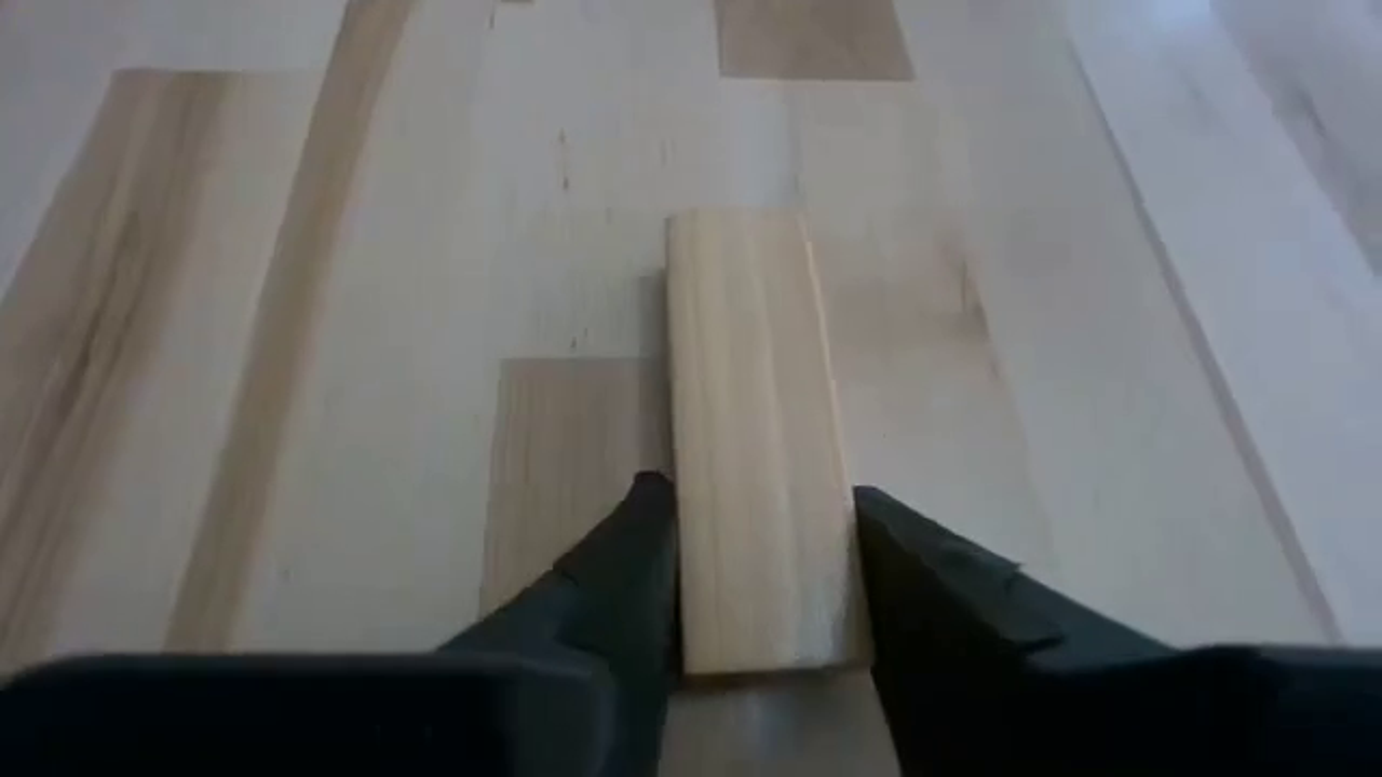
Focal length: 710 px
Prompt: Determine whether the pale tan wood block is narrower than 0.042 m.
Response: yes

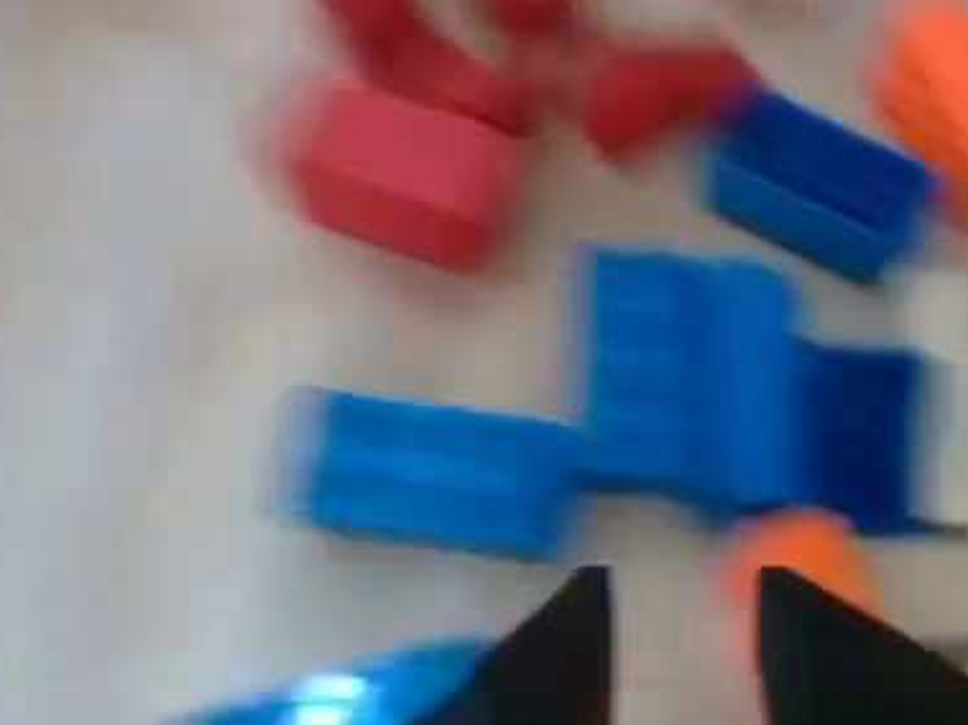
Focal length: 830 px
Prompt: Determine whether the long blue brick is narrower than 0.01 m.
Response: no

